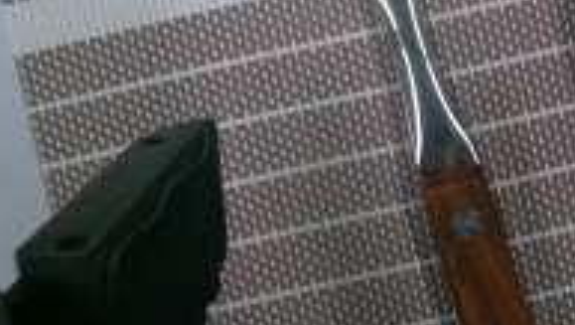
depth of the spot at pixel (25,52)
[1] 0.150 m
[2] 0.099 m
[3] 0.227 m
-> [1]
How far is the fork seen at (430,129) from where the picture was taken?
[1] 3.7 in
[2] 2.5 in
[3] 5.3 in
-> [3]
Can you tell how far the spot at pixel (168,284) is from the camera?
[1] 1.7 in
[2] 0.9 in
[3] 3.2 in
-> [3]
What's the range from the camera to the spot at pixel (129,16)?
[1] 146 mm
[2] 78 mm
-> [1]
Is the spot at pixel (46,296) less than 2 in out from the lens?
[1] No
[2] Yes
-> [1]
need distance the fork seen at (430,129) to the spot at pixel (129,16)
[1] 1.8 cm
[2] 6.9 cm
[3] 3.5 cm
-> [2]
